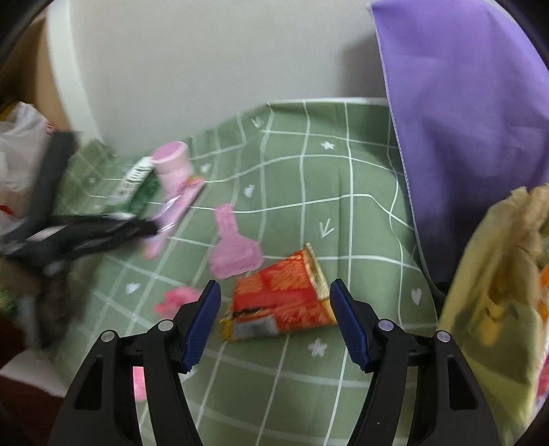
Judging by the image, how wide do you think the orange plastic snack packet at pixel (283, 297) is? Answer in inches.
2.6 in.
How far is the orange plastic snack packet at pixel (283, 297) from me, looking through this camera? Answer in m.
0.134 m.
